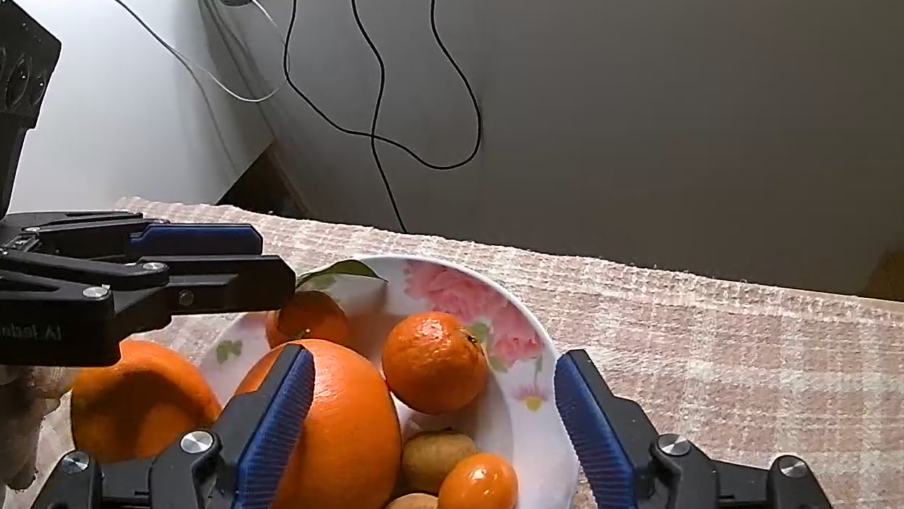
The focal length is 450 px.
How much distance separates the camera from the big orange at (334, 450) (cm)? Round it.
12 centimeters
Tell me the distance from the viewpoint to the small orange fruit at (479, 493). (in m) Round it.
0.12 meters
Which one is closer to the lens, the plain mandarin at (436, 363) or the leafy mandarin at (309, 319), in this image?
the plain mandarin
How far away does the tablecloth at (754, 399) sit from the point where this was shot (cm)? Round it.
14 centimeters
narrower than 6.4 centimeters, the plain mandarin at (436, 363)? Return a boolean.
true
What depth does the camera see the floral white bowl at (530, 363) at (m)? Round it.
0.16 meters
